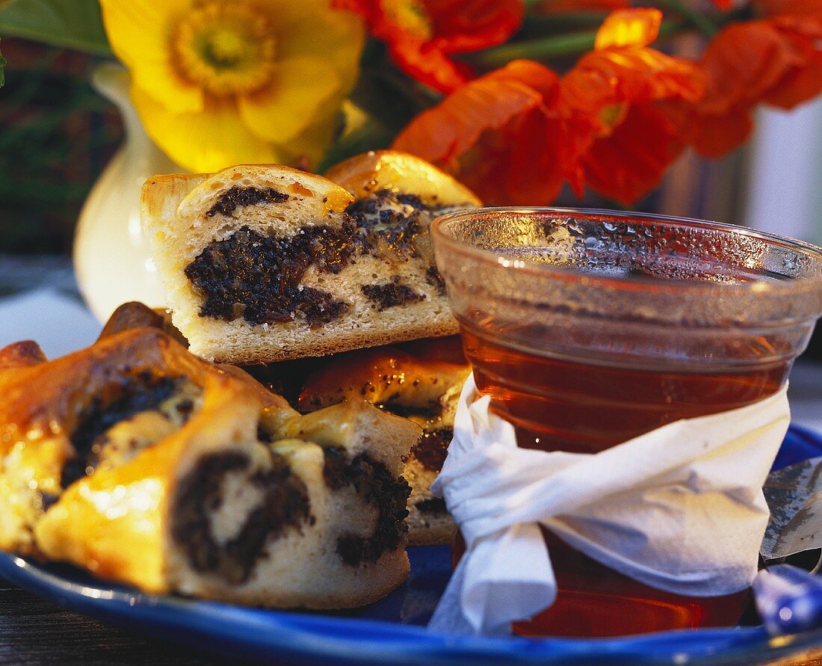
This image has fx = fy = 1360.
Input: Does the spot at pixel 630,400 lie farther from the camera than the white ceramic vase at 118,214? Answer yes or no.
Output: No
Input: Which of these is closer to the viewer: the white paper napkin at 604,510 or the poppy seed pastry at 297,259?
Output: The white paper napkin
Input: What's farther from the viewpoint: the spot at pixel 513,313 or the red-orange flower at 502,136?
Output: The red-orange flower at 502,136
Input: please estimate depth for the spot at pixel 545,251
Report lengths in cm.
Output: About 35.8 cm
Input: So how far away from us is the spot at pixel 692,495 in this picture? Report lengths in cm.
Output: About 31.4 cm
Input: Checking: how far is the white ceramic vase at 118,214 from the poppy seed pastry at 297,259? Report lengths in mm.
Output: About 118 mm
